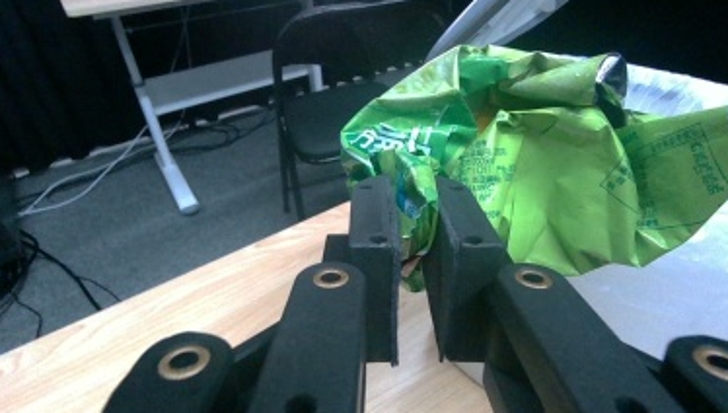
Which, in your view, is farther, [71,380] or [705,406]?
[71,380]

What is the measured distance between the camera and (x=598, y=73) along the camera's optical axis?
129 mm

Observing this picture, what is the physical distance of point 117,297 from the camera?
51.01 inches

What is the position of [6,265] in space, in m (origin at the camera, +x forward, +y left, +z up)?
(1.346, 1.133, -0.188)

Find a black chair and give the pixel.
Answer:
[345, 73]

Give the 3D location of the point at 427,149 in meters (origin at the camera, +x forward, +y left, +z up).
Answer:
(0.125, -0.019, 0.017)

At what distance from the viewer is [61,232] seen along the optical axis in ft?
5.061

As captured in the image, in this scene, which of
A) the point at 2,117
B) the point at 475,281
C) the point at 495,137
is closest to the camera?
the point at 475,281

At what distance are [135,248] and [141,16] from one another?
882 mm

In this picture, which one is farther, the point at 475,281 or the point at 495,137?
the point at 495,137

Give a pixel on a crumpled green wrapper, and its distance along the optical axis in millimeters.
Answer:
(540, 160), 134 millimeters

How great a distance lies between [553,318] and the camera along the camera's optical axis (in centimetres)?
6.3

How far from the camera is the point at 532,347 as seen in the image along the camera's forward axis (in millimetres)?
60

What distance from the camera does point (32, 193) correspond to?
171.5cm

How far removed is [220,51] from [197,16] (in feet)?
0.549

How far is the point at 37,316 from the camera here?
125.3 centimetres

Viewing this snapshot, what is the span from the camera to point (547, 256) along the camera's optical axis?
5.05 inches

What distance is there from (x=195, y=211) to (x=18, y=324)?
613 mm

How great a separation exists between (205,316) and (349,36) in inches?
27.88
